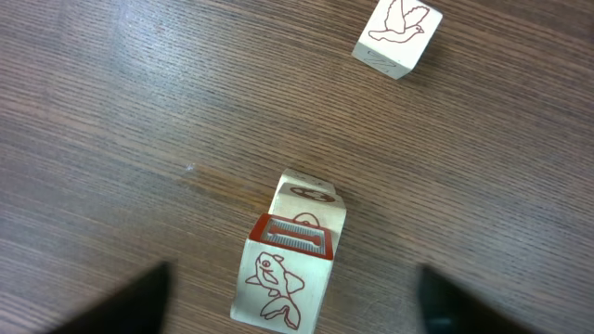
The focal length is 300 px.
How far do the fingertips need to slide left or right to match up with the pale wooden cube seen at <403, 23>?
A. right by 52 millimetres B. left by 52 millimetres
A. right by 52 millimetres
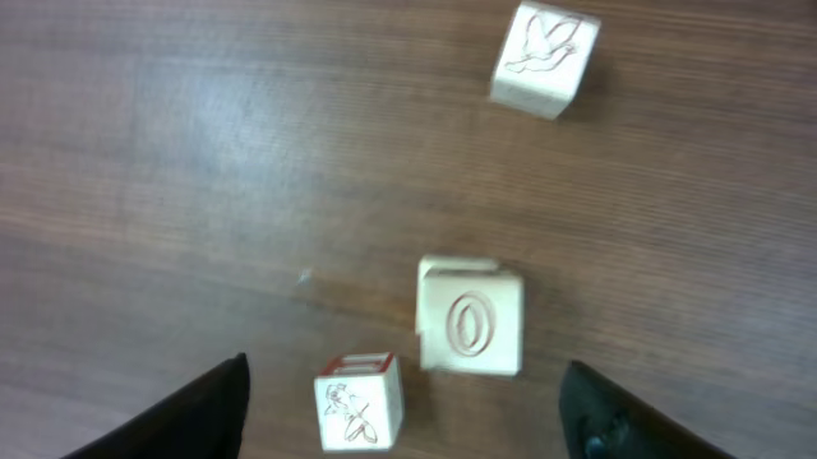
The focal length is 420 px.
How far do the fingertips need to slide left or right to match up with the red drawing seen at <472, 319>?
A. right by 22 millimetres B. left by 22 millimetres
A. right by 22 millimetres
